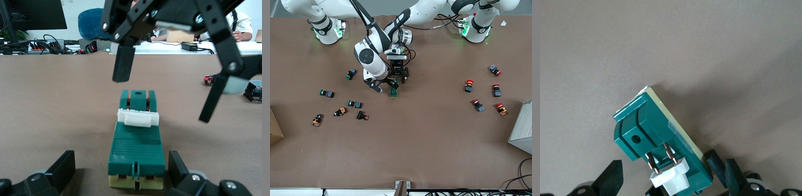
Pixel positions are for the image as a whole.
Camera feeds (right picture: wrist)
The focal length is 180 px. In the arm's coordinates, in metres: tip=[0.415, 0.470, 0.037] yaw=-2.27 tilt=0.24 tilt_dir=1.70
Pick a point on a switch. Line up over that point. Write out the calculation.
Switch: pixel (653, 125)
Where the gripper would land: (675, 159)
Gap right in the image ≈ -0.018 m
Gap up in the image ≈ 0.036 m
Image right, in the arm's axes = (cos(yaw), sin(yaw)) = (cos(-2.27), sin(-2.27)) = (-0.644, -0.765)
Image up, in the arm's axes = (-sin(yaw), cos(yaw)) = (0.765, -0.644)
Move = gap right × image right + gap up × image up = -0.018 × (-0.644, -0.765) + 0.036 × (0.765, -0.644) = (0.039, -0.009) m
Target = tip + move = (0.415, 0.470) + (0.039, -0.009) = (0.454, 0.461) m
Distance to move = √(0.039² + (-0.009)²) = 0.040 m
Already lined up (within 0.02 m)? 0.040 ≥ 0.02, so no
